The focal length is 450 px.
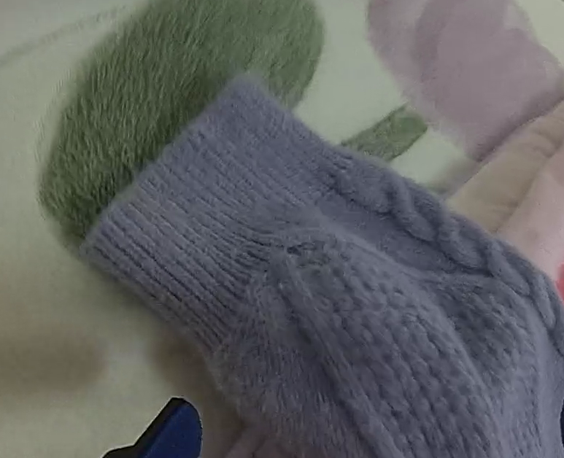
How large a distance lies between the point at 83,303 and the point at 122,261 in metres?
0.02

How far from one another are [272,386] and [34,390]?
0.230ft

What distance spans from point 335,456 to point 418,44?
0.21 meters

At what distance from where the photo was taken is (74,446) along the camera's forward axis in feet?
0.36

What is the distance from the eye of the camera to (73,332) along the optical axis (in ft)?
0.38

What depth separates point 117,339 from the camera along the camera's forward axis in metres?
0.12

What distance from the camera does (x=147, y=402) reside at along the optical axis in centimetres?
12.4

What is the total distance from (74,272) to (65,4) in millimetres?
87

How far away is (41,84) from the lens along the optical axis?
120 millimetres

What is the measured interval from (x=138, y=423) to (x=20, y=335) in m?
0.04

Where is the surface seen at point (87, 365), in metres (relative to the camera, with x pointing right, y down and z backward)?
(-0.058, 0.037, -0.117)

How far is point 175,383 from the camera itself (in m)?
0.13

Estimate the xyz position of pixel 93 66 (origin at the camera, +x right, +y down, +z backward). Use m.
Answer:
(-0.064, -0.054, -0.132)

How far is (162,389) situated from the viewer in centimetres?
12.7

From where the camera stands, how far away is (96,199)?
12.9cm

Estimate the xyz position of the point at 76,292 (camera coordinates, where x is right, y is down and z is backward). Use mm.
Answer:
(-60, 16, -119)

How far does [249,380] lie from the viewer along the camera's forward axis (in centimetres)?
12.3
